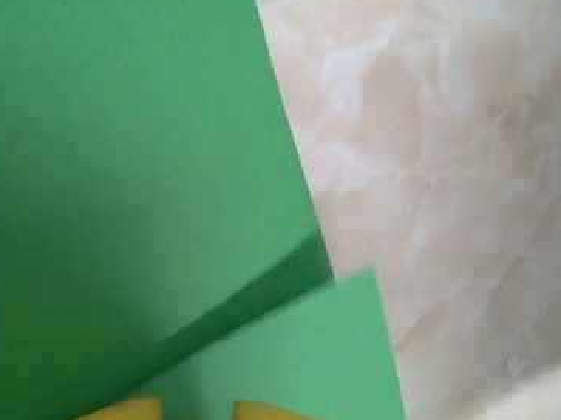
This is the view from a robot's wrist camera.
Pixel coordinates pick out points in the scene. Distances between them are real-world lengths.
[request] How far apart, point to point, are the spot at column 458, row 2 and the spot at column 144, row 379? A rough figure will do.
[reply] About 4 in
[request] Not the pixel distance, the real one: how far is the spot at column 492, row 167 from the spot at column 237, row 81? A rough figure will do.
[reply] About 3 in
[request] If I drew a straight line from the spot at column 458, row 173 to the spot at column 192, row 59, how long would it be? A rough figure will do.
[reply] About 3 in
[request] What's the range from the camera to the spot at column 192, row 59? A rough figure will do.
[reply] About 4 in
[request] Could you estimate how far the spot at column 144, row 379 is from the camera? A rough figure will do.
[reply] About 4 in
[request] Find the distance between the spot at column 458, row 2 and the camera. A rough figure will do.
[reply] About 6 in
